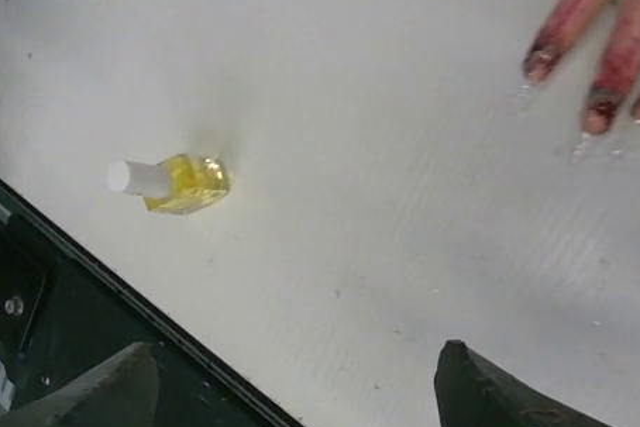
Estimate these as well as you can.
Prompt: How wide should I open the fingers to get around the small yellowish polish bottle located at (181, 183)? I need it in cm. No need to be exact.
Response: 3 cm

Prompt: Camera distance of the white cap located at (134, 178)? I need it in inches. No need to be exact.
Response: 11 in

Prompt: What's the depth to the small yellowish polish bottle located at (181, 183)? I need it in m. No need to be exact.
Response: 0.30 m

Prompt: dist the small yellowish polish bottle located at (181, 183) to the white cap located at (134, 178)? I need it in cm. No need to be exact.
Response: 3 cm

